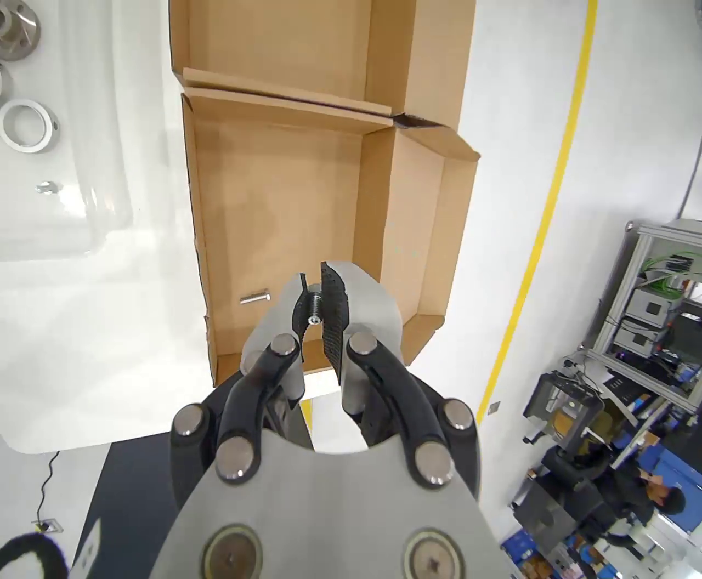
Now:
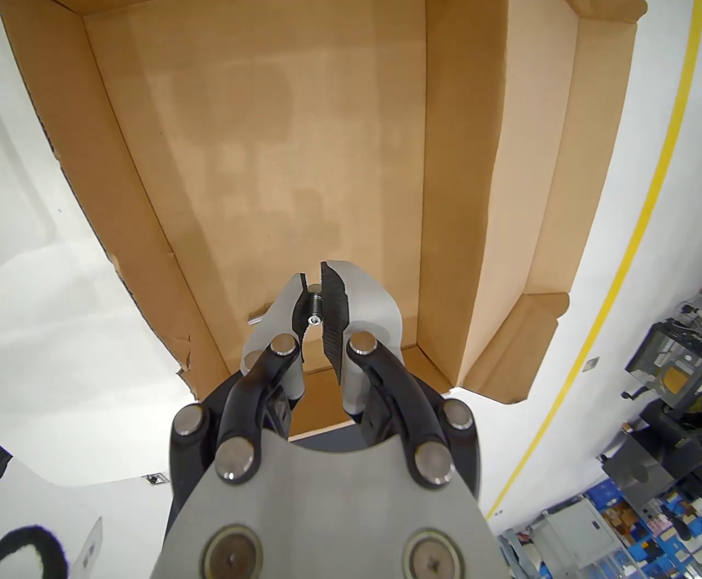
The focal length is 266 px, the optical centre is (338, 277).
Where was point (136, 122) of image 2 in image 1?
[209, 174]
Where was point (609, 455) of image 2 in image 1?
[518, 502]
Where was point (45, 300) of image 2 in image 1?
[99, 266]
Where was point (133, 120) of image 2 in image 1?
[207, 172]
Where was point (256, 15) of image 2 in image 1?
[282, 139]
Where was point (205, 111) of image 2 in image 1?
[247, 176]
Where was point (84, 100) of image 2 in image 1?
[193, 160]
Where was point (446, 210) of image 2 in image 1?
[365, 246]
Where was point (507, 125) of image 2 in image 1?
[391, 209]
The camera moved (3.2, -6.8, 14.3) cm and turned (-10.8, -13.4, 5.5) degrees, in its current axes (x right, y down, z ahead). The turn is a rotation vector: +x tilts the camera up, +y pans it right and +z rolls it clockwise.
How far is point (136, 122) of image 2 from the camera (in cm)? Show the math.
In image 1: (209, 174)
Lens distortion: small
Corrected for the turn = (209, 174) rotated by (10.8, 13.4, -5.5) degrees = (260, 134)
Parallax in x = 260 - 136 = 124 px
Pixels from centre = 260 - 338 = -78 px
Depth = (focal length * move right - pixels from centre * move ahead) / parallax = (266 * 3.2 - (-78) * 14.3) / 124 = (851.2 - (-1115.4)) / 124 = 1966.6 / 124 = 15.9 cm
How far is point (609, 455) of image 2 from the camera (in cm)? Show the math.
In image 1: (518, 502)
Lens distortion: too large to triangulate
Depth by eye ≈ 291.6 cm
